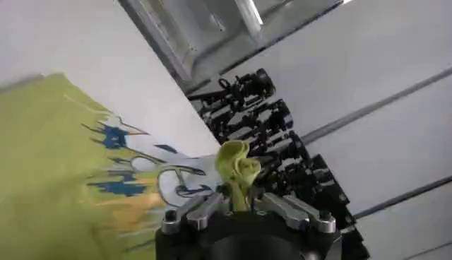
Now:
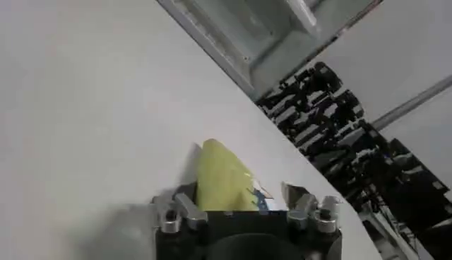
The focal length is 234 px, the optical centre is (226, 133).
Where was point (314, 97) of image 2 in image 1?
[249, 99]
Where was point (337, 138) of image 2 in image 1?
[268, 145]
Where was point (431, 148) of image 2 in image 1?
[345, 166]
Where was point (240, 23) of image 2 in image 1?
[192, 13]
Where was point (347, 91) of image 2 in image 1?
[281, 100]
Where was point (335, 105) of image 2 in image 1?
[268, 112]
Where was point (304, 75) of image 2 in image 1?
[245, 79]
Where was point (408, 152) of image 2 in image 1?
[326, 167]
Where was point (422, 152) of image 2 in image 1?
[338, 169]
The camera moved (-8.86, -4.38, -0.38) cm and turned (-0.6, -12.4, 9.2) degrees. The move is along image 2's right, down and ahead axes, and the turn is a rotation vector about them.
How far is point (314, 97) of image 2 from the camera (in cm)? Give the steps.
In image 1: (249, 99)
Lens distortion: small
Without the rotation = (249, 99) rotated by (0.6, 12.4, -9.2) degrees = (296, 87)
Parallax in x = 296 - 314 = -18 px
Pixels from centre = 296 - 226 = 70 px
Depth = (focal length * move right - pixels from centre * move ahead) / parallax = (234 * (-8.86) - 70 * (-0.38)) / (-18) = (-2073.24 - (-26.6)) / (-18) = -2046.64 / (-18) = 113.7 cm
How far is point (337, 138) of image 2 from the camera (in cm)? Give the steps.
In image 1: (268, 145)
Lens distortion: small
Without the rotation = (268, 145) rotated by (0.6, 12.4, -9.2) degrees = (324, 132)
Parallax in x = 324 - 337 = -13 px
Pixels from centre = 324 - 226 = 98 px
Depth = (focal length * move right - pixels from centre * move ahead) / parallax = (234 * (-8.86) - 98 * (-0.38)) / (-13) = (-2073.24 - (-37.24)) / (-13) = -2036 / (-13) = 156.6 cm
